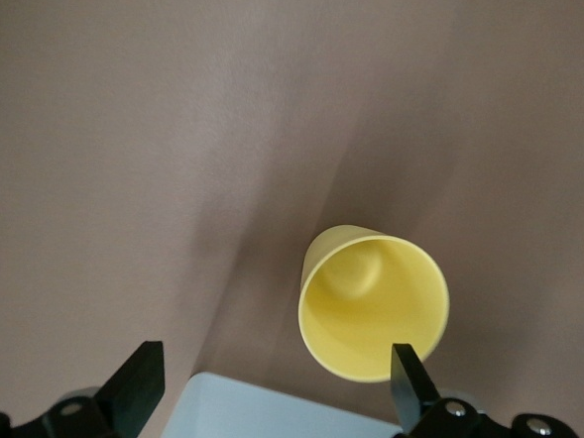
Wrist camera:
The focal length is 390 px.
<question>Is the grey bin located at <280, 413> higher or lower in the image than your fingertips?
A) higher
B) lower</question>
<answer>B</answer>
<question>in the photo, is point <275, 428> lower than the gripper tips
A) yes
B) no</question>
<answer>A</answer>
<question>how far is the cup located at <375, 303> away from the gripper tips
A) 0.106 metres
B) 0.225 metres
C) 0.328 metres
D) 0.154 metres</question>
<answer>A</answer>
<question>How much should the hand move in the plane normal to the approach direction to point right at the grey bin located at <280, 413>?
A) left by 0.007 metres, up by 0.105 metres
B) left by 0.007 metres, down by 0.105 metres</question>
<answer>B</answer>
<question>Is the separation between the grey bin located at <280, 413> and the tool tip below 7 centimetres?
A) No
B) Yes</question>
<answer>A</answer>
